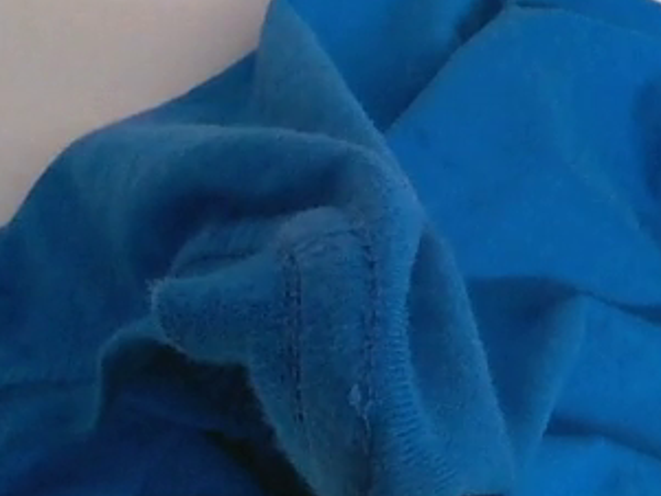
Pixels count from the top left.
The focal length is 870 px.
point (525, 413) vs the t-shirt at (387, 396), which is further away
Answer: Point (525, 413).
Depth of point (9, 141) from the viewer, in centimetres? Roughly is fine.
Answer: Roughly 23 cm.
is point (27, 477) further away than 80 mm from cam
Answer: Yep.
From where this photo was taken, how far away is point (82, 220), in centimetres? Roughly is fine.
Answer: Roughly 19 cm.
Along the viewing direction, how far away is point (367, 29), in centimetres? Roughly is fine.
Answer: Roughly 28 cm.
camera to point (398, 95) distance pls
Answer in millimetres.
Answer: Roughly 272 mm.
